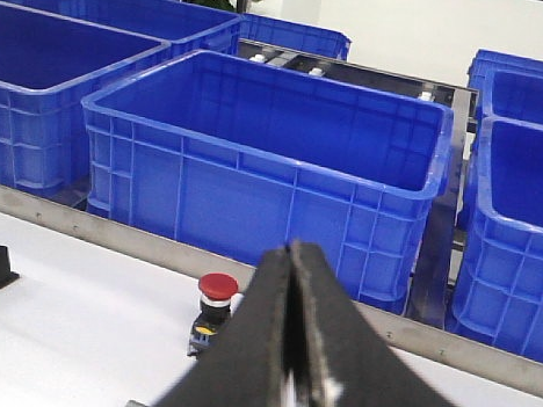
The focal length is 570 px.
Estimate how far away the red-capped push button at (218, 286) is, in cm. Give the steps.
Real size ≈ 3.7 cm
Opposite edges: (198, 286), (238, 286)
Apparent size = 238 - 198 = 40 px
Distance = focal length * real size / apparent size = 570 * 3.7 / 40 = 52.7 cm
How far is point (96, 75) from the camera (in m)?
0.78
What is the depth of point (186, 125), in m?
0.94
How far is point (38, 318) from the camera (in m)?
0.57
